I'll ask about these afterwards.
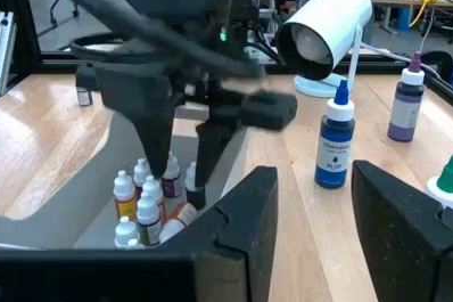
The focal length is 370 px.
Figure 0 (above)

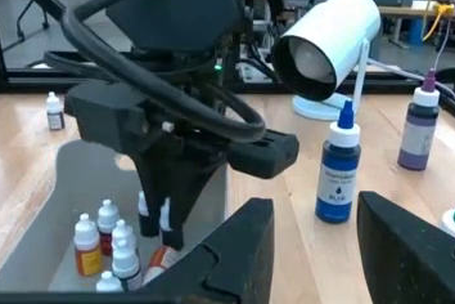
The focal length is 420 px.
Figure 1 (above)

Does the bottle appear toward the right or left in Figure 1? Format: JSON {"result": "right"}
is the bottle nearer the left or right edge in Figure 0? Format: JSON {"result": "right"}
